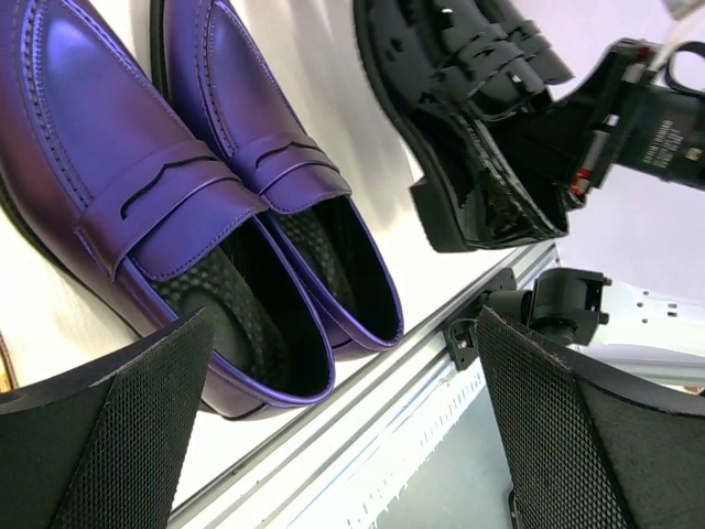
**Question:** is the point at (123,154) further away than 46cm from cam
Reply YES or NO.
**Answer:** NO

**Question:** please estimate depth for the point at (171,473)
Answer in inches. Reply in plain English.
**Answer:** The camera is separated from the point at (171,473) by 4.5in.

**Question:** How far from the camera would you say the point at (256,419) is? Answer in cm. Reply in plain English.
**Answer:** The camera is separated from the point at (256,419) by 26.0cm.

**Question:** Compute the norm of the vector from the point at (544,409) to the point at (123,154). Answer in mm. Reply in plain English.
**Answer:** As the crow flies, the point at (544,409) to the point at (123,154) is 223mm.

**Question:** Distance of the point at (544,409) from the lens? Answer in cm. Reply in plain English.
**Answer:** The range from the camera to the point at (544,409) is 10.0cm.

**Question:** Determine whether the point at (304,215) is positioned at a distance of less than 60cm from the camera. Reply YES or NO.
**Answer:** YES

